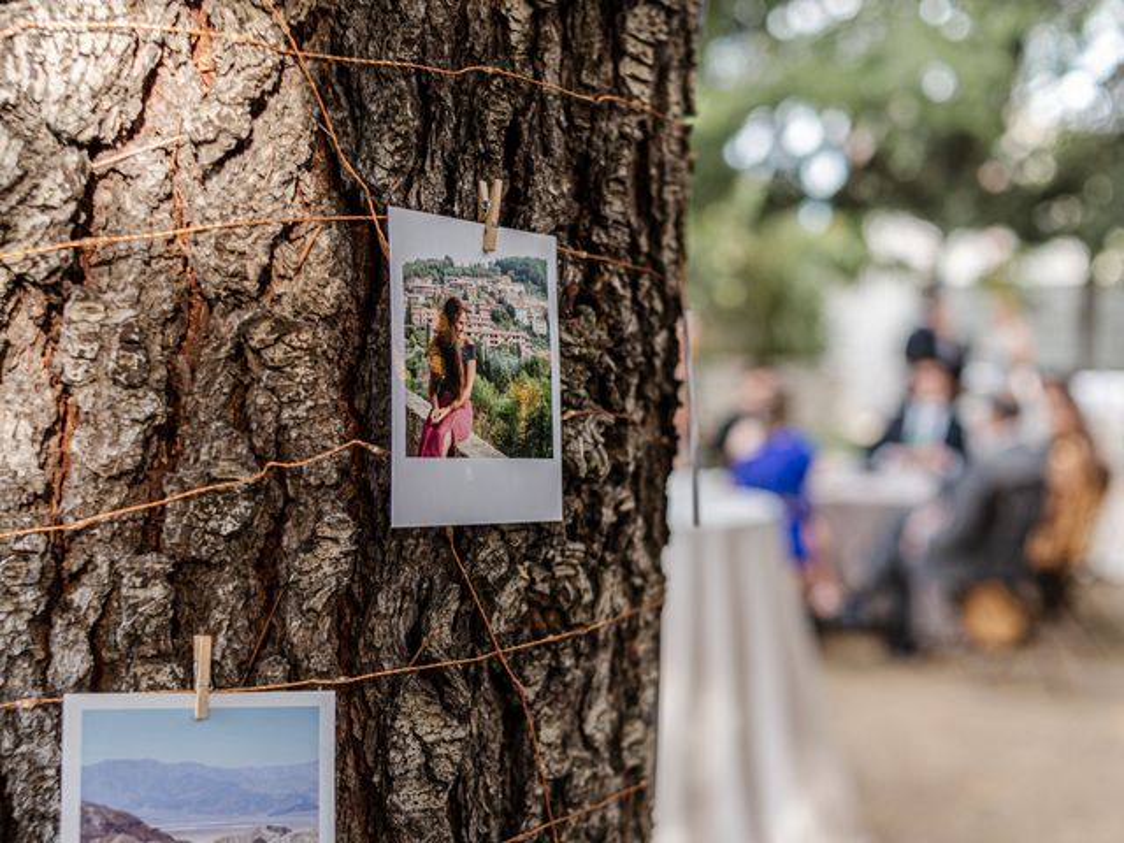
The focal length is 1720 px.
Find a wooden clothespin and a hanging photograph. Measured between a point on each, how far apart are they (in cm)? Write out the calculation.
Wooden clothespin: at (202, 677), depth ≈ 60.6 cm
Hanging photograph: at (475, 373), depth ≈ 64.0 cm
Gap across the image ≈ 14.4 cm
Depth gap = 64.0 − 60.6 = 3.4 cm
Distance = √(gap across the image² + depth gap²) = √(14.4² + 3.4²) = 14.8 cm
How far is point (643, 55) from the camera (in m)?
0.712
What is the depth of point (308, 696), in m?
0.616
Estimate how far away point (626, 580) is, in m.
0.719
